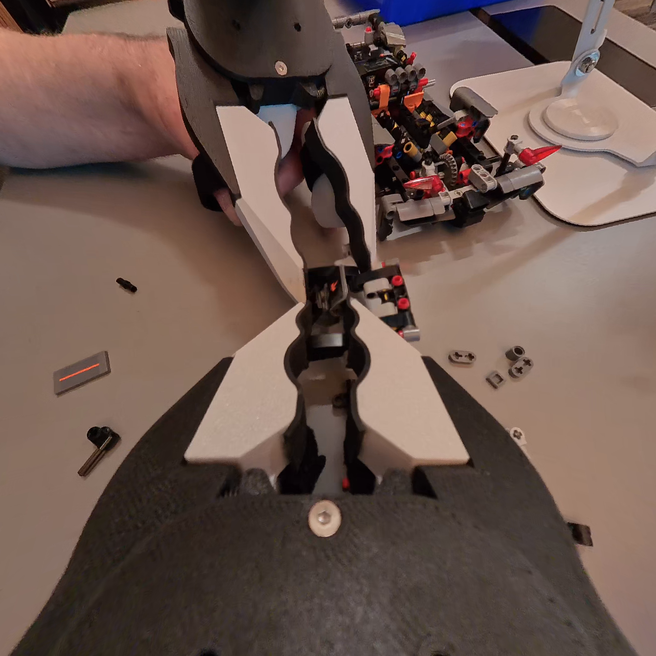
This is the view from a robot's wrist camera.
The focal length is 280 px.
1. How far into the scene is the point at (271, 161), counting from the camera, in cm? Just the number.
13.8
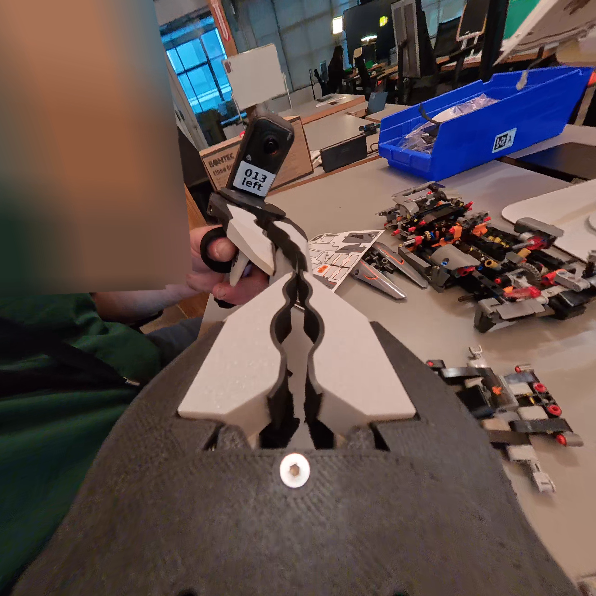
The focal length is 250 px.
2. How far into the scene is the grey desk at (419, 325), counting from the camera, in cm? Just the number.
26.4
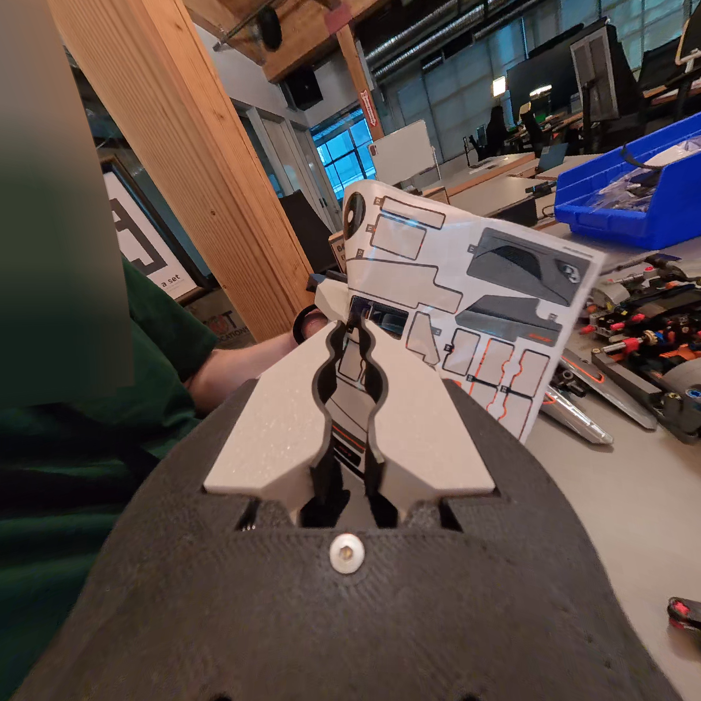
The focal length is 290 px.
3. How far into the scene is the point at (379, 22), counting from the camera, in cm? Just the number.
416.3
